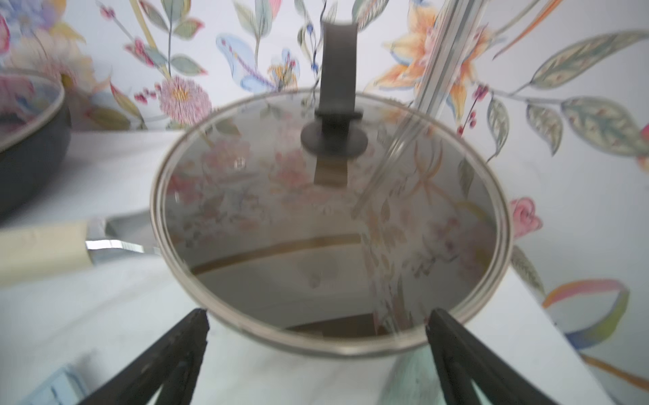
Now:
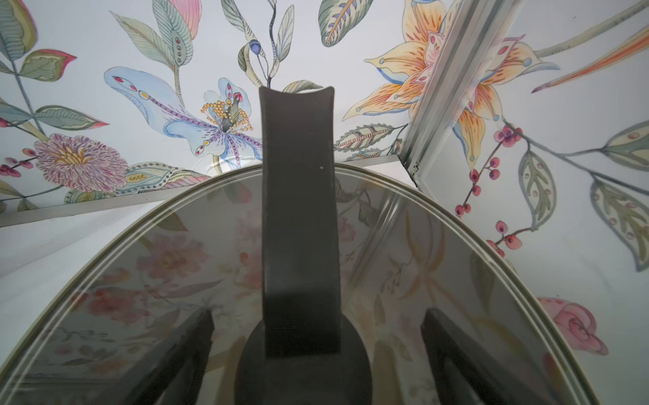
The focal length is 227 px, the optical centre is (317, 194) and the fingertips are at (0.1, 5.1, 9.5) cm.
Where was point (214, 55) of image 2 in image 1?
[283, 31]
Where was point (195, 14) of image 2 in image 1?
[278, 4]
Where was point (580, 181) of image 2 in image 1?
[520, 108]
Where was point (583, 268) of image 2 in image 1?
[525, 168]
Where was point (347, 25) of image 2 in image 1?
[370, 18]
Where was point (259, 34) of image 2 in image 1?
[313, 19]
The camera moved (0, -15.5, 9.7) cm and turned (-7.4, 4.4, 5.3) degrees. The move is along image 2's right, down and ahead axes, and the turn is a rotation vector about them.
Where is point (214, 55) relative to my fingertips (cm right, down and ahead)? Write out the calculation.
In image 1: (283, 31)
Lens distortion: small, but non-square pixels can throw off triangulation
Estimated depth ≈ 23.9 cm
Right of the camera ≈ -10.9 cm
Down from the camera ≈ -13.7 cm
Offset = (right, down, depth) − fingertips = (-10.9, -13.7, 23.9) − (0.1, 5.1, 9.5) = (-11.0, -18.8, 14.4) cm
Between the fingers? no
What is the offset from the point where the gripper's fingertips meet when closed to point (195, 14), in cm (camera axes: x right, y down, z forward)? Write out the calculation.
In image 1: (278, 4)
Lens distortion: small, but non-square pixels can throw off triangulation
Estimated depth ≈ 21.2 cm
Right of the camera ≈ -11.4 cm
Down from the camera ≈ -15.8 cm
Offset = (right, down, depth) − fingertips = (-11.4, -15.8, 21.2) − (0.1, 5.1, 9.5) = (-11.5, -20.9, 11.7) cm
Between the fingers? no
